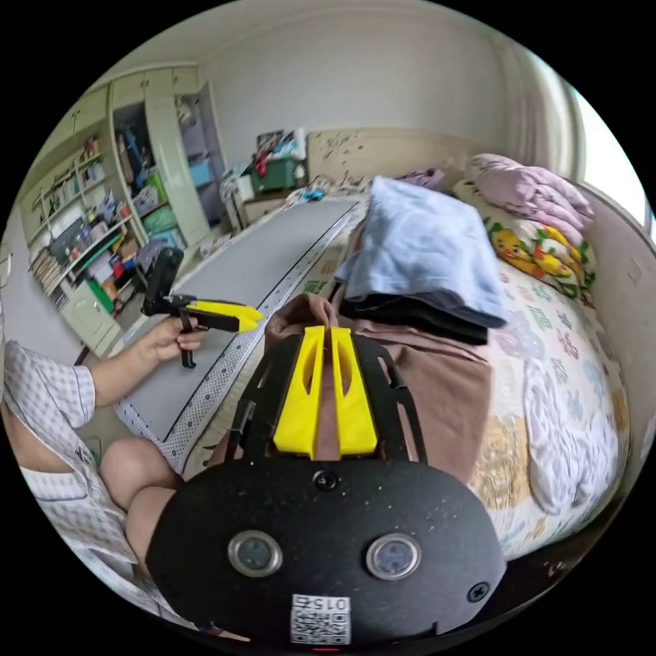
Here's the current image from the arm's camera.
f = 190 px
Need the farther of the spot at (439, 374) and the spot at (262, 187) from the camera. -> The spot at (262, 187).
Which is nearer in depth, the spot at (462, 385) or the spot at (206, 379)? -> The spot at (462, 385).
Distance between the spot at (456, 421) and the spot at (262, 187) please -> 255.9 cm.
